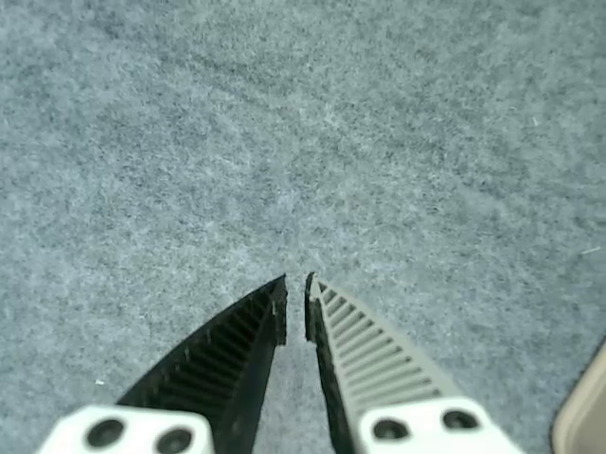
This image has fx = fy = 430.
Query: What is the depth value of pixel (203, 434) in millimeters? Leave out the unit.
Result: 71
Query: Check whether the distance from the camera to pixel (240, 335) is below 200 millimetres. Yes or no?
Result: yes
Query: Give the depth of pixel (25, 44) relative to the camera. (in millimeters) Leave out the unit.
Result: 145
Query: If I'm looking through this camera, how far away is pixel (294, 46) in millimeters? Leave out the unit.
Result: 141
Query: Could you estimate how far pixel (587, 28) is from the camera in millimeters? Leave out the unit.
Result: 137
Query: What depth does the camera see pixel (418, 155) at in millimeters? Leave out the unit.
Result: 143
